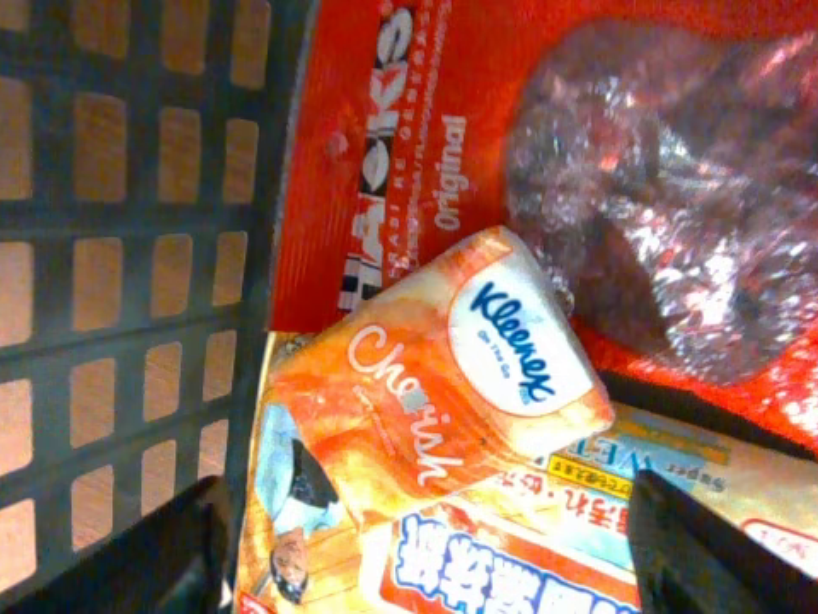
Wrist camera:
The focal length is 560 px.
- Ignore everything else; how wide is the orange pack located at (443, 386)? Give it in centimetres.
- 5.3 cm.
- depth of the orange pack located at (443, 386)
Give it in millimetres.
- 137 mm.
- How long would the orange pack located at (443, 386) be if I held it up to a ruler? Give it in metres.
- 0.078 m.
